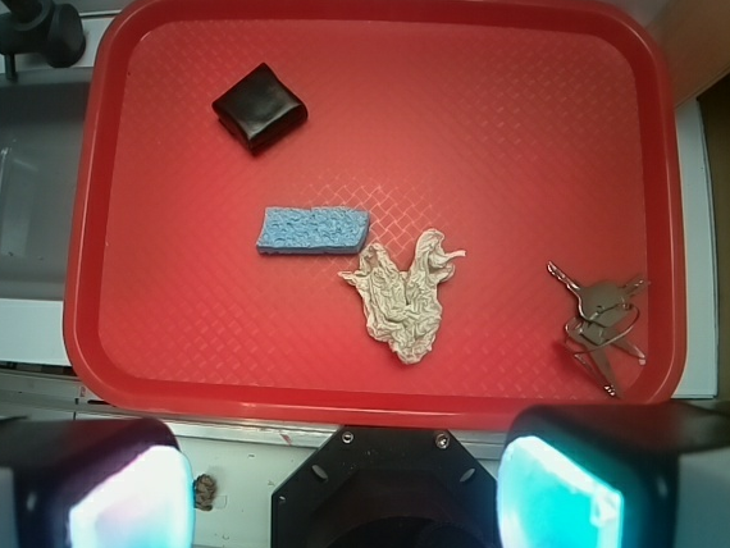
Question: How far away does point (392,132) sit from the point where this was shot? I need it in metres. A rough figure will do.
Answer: 0.30 m

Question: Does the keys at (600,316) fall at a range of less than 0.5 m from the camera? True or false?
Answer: true

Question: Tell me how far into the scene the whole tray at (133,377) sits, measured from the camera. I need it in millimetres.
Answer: 268 mm

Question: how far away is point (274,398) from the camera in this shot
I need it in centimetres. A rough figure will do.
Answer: 26 cm

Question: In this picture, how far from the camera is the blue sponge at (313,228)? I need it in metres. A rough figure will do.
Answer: 0.27 m

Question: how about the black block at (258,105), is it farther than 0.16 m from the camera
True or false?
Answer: true

